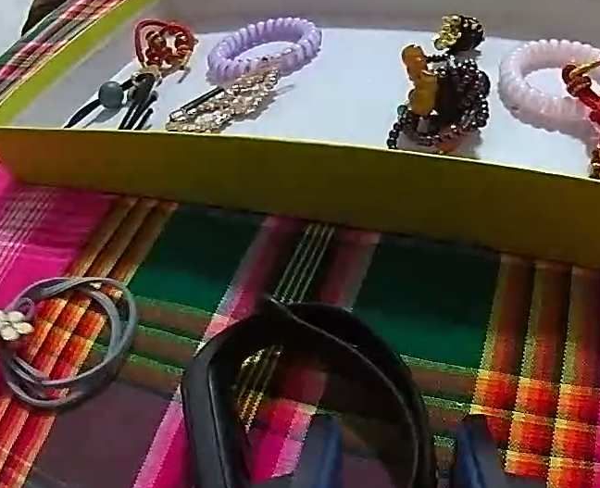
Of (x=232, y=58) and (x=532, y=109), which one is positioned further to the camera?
(x=232, y=58)

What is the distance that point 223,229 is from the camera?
0.19m

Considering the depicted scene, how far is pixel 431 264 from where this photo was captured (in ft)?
0.52

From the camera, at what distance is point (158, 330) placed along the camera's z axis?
16.5 centimetres

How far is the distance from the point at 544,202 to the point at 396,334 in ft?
0.17

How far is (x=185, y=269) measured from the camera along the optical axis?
18.0cm

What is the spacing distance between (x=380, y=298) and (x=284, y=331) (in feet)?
0.10

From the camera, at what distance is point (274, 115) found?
22.5 centimetres

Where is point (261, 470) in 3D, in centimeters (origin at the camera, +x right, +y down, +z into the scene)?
(-1.0, 5.3, 12.8)

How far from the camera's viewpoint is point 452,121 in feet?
0.60

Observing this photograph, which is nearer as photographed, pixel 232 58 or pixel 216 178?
pixel 216 178

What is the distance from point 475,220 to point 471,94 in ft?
0.17

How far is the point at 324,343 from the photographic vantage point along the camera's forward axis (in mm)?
136

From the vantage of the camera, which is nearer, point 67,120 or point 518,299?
point 518,299

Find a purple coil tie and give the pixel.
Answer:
(264,50)

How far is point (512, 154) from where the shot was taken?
180mm

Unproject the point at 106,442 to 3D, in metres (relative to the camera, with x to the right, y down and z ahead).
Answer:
(-0.054, 0.052, 0.142)

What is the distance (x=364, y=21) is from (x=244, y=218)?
0.455ft

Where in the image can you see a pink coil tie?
[551, 78]
